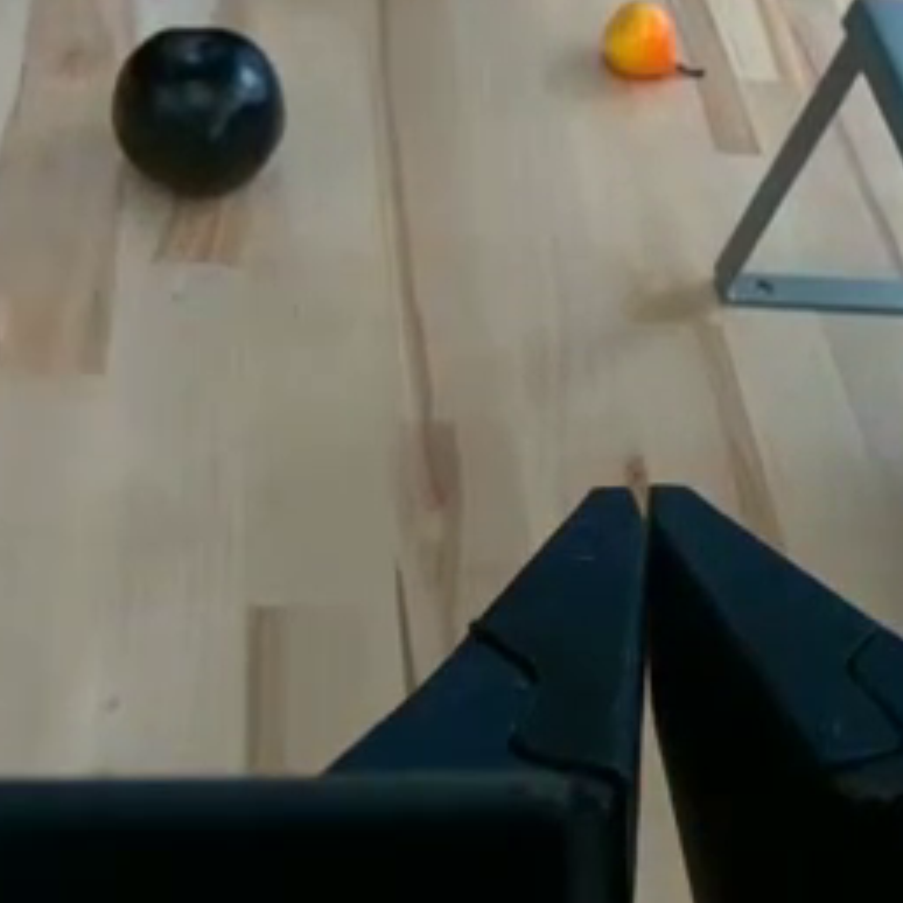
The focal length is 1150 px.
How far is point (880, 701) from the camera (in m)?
0.065
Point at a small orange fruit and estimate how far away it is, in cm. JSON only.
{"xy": [638, 33], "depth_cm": 50.1}
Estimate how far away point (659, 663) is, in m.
0.092
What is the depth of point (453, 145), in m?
0.461
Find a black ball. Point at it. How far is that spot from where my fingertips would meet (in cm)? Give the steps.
Where the fingertips would meet: pixel (669, 546), depth ≈ 10.9 cm
Black ball: pixel (194, 92), depth ≈ 38.4 cm
Forward = object depth - fingertip depth = 38.4 - 10.9 = 27.5 cm
Right of the fingertips ≈ -13.3 cm
Down from the fingertips ≈ -10.6 cm
Distance = √(forward² + right² + down²) = √(27.5² + (-13.3)² + (-10.6)²) = 32.3 cm
